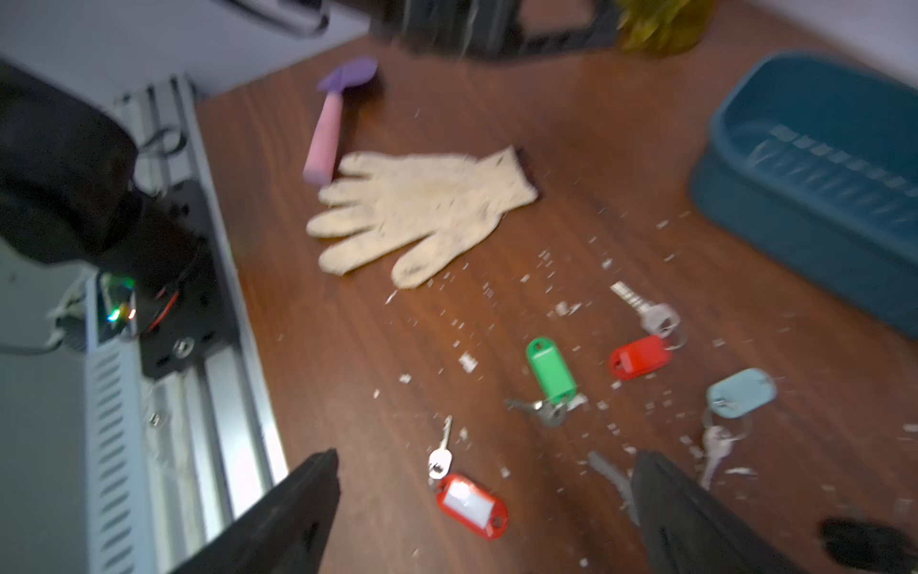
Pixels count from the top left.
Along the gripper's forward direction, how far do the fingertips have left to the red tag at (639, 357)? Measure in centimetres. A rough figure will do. I'd say 13cm.
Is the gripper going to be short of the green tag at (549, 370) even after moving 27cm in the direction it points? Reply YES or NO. NO
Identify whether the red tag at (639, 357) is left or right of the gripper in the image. Right!
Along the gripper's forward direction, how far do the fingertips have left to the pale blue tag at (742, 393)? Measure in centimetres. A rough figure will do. 11cm.
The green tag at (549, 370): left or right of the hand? Should be right.
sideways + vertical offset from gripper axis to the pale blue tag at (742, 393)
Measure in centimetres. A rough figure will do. The gripper should go 19cm to the right and 8cm down.
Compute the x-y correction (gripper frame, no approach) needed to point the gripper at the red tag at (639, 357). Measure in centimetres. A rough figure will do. To center the red tag at (639, 357) on the tool axis, the gripper moves 12cm to the right and 6cm down.
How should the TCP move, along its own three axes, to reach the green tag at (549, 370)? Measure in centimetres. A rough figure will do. The TCP reaches the green tag at (549, 370) after a tool-frame translation of 6cm to the right, 7cm down and 13cm forward.
